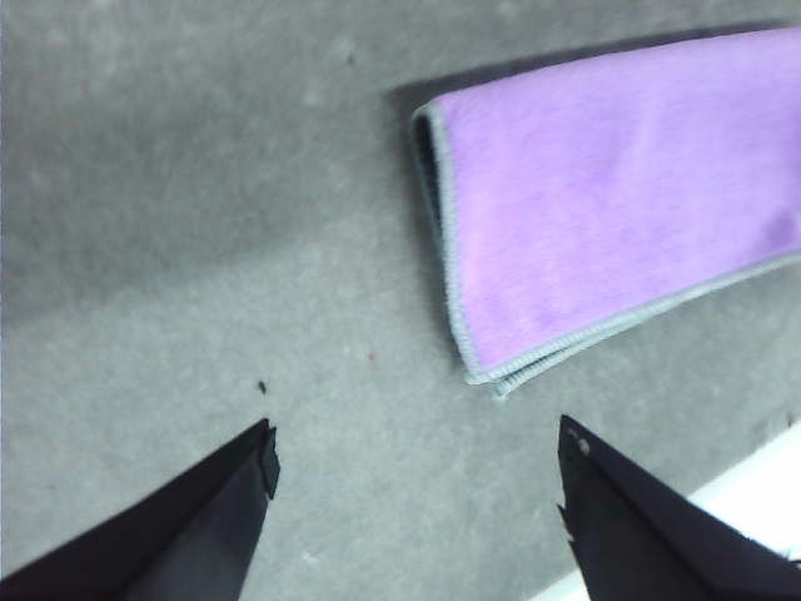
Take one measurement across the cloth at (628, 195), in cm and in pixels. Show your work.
Actual size: about 12.3 cm
Endpoints: (600, 56), (653, 316)
Size in the image = sqrt((653 - 600)^2 + (316 - 56)^2) = 265 px
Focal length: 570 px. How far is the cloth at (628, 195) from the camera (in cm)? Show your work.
Depth = focal length * actual size / size in the image = 570 * 12.3 / 265 = 26.5 cm
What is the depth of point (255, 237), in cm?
20.4
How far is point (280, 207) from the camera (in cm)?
20.7
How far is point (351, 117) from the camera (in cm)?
21.3
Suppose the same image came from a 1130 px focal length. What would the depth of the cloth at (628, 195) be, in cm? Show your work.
Depth = focal length * actual size / size in the image = 1130 * 12.3 / 265 = 52.4 cm
